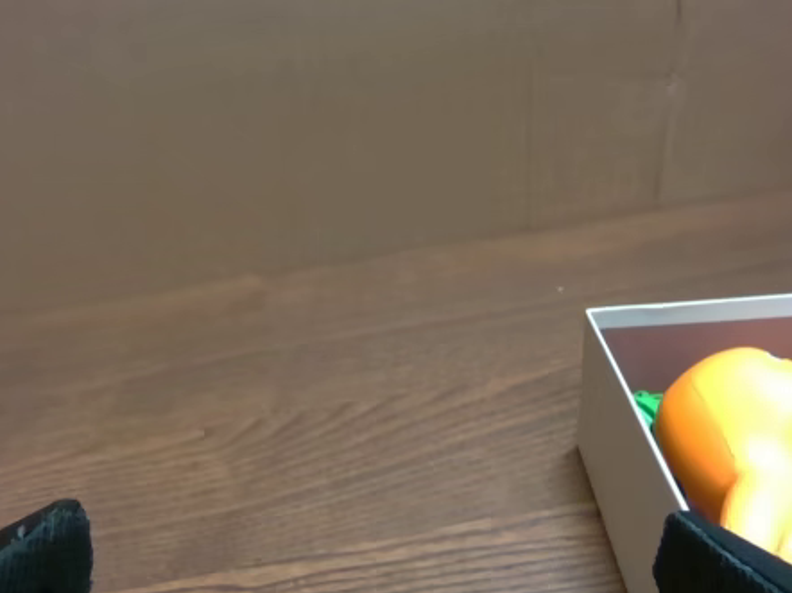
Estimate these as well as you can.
* **side shift to align with the orange toy @ <753, 432>:** Right: 144 millimetres.
* **forward distance from the jaw tips along the gripper's pointing direction to the orange toy @ <753, 432>:** 110 millimetres.
